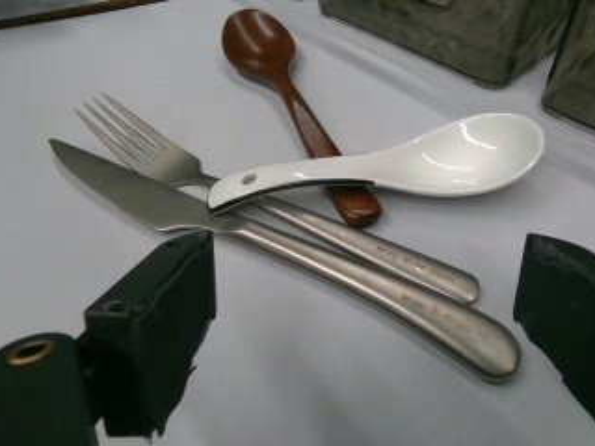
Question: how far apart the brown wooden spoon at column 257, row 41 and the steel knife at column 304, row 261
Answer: 5.9 in

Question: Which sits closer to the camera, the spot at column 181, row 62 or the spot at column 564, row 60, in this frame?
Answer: The spot at column 564, row 60

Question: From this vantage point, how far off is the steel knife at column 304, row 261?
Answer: 5.8 in

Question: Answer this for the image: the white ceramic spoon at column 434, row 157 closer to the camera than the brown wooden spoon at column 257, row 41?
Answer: Yep

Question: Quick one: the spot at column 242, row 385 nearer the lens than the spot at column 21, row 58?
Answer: Yep

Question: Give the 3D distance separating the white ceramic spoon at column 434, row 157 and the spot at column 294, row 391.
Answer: 4.1 in

